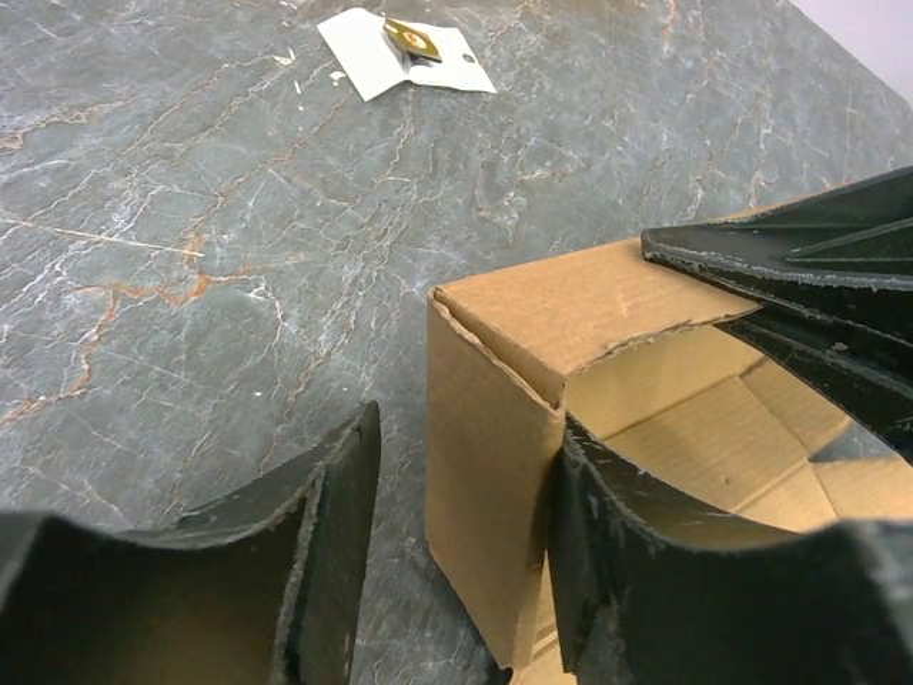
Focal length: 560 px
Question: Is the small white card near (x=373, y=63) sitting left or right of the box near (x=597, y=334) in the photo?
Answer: left

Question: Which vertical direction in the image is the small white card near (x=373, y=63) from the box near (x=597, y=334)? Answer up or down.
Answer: up

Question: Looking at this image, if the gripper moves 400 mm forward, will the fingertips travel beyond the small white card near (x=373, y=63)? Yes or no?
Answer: yes

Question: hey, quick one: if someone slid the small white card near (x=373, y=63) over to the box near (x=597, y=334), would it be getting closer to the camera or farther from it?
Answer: closer

